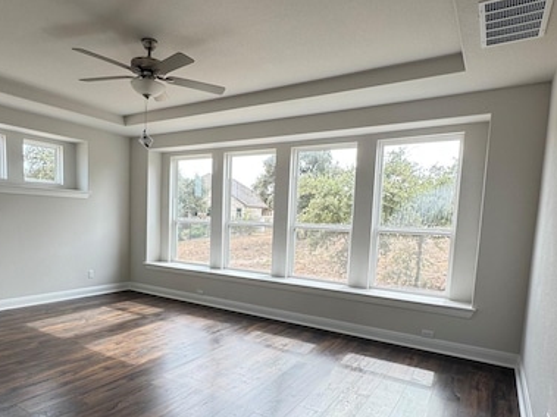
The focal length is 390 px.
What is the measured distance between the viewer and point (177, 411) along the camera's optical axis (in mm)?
2469

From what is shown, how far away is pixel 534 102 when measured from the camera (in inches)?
151

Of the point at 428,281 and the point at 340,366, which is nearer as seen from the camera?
the point at 340,366

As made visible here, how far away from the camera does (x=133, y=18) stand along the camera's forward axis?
2.90 metres

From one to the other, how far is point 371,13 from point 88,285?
5.32 meters

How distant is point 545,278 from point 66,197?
5.64 m

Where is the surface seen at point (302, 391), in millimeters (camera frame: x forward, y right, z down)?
(2936, 175, 1434)

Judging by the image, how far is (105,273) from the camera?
613cm

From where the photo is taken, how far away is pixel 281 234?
5.38m

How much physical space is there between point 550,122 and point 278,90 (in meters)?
2.46

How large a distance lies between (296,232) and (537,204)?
103 inches

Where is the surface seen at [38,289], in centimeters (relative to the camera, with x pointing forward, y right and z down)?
(514, -341, 117)

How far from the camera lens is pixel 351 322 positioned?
15.0 ft

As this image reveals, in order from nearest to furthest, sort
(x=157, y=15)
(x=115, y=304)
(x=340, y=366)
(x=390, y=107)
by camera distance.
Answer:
(x=157, y=15), (x=340, y=366), (x=390, y=107), (x=115, y=304)

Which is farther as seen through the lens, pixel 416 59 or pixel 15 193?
pixel 15 193

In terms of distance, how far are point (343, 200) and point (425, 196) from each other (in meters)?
0.94

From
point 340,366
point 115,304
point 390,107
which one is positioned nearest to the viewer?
point 340,366

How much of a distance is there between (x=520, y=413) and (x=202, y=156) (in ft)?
16.7

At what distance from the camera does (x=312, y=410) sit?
8.69 feet

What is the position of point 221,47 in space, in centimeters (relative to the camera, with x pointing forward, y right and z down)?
(344, -50, -131)

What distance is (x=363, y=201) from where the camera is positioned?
4.85 metres

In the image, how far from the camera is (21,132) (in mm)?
5101

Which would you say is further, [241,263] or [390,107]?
[241,263]
